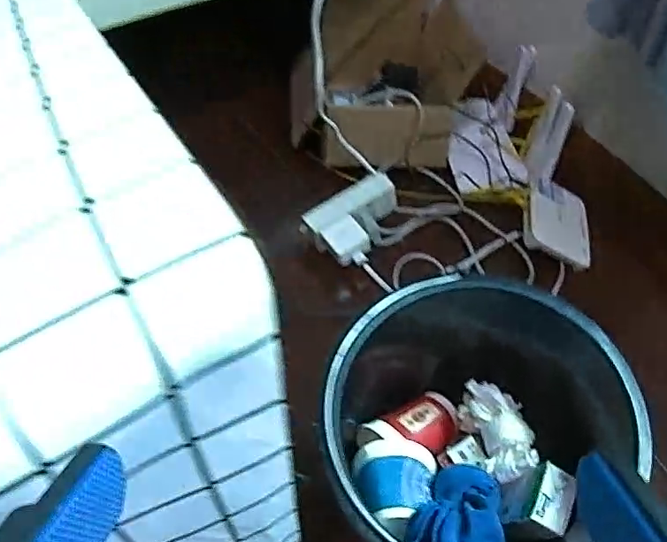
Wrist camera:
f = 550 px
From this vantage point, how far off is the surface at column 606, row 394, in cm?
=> 38cm
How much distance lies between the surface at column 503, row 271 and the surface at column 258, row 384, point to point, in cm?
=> 62cm
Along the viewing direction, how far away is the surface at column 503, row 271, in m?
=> 0.74m
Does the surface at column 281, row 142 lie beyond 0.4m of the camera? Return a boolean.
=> true
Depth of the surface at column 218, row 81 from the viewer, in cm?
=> 102cm
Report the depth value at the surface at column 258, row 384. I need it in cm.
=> 18cm
